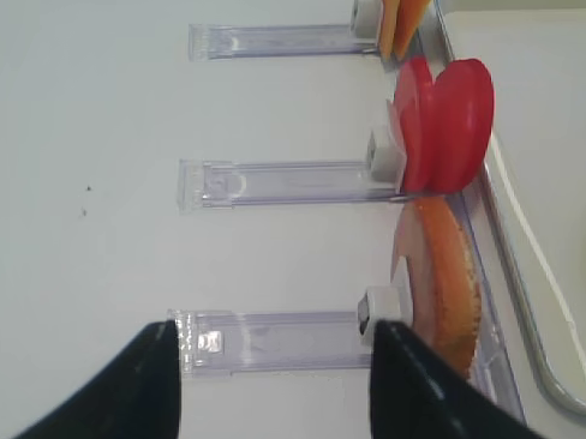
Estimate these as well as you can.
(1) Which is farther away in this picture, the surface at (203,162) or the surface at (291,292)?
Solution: The surface at (203,162).
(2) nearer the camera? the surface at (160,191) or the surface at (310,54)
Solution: The surface at (160,191).
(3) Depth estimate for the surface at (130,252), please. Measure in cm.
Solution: 38.2 cm.
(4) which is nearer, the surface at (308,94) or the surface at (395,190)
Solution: The surface at (395,190).
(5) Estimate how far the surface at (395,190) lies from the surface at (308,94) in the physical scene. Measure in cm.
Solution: 12.2 cm.
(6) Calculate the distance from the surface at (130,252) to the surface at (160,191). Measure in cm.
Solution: 5.2 cm.
